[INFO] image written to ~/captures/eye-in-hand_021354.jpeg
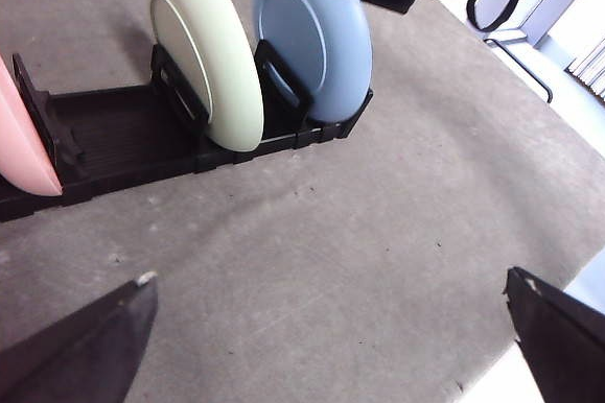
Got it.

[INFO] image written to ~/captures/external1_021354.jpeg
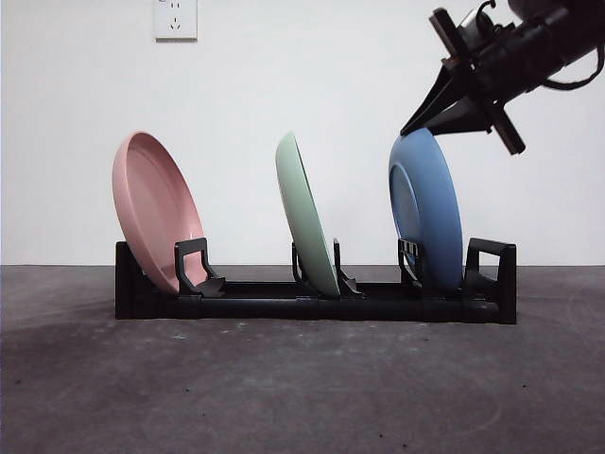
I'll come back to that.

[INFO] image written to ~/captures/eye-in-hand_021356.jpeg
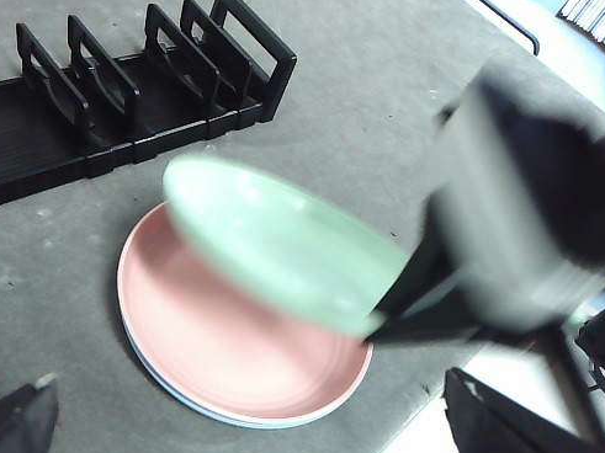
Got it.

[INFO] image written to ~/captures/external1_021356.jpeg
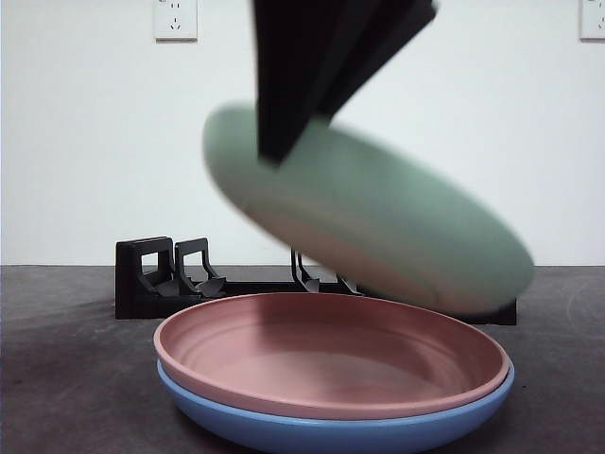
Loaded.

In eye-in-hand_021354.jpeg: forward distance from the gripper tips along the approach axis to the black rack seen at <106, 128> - 35 centimetres
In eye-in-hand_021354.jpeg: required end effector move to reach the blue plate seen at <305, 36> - Left by 3 centimetres, up by 3 centimetres, forward by 39 centimetres
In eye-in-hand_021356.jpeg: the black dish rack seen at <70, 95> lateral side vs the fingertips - Left
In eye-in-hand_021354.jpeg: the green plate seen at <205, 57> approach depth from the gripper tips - 27 centimetres
